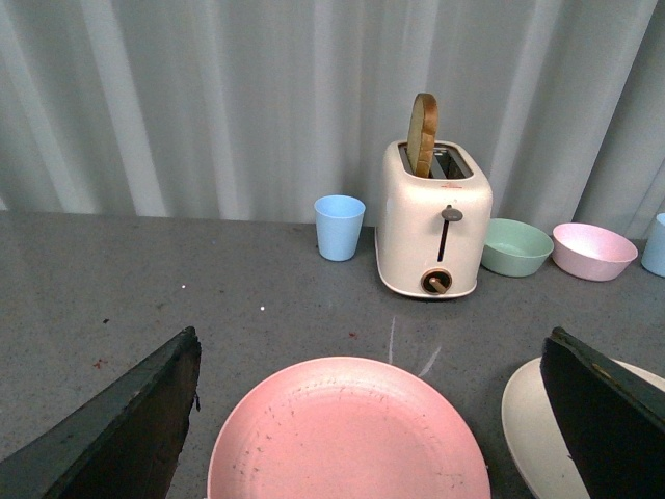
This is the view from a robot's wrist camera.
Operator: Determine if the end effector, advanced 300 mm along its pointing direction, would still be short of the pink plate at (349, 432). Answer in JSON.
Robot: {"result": false}
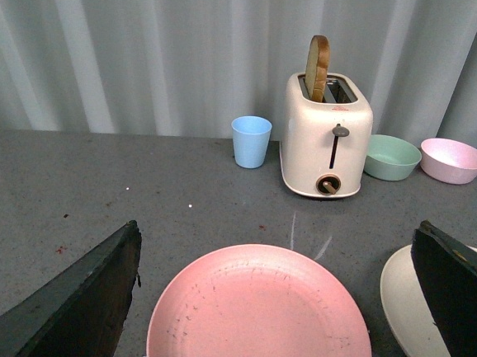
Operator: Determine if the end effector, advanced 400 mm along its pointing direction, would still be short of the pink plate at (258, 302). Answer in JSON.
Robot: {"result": false}
